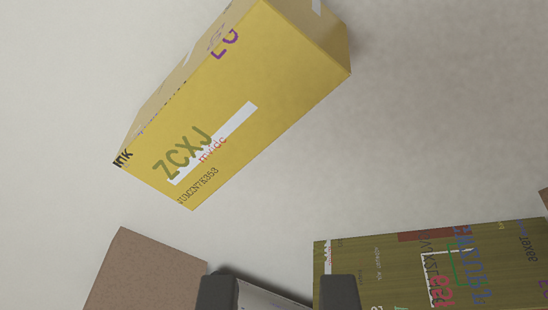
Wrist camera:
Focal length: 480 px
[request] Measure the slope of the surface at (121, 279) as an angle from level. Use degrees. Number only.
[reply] 90
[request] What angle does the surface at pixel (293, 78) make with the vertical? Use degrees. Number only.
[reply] 90
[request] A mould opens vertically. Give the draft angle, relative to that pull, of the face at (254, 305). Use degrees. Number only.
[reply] 0
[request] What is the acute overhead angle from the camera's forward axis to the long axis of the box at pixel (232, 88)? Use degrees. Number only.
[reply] 36
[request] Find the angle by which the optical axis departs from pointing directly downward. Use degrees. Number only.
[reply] 40
